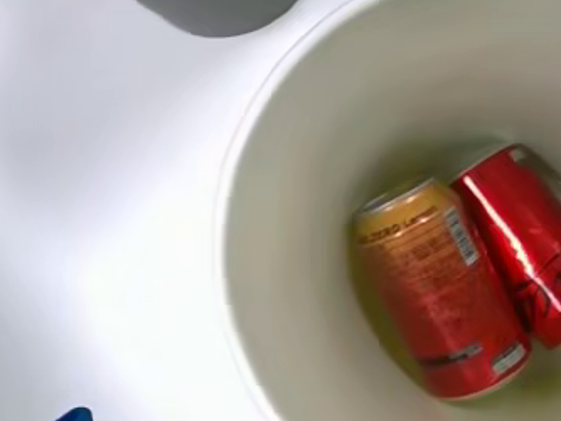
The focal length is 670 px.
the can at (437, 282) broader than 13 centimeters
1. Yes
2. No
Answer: 2
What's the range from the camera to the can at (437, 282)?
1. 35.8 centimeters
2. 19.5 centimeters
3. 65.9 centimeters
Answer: 1
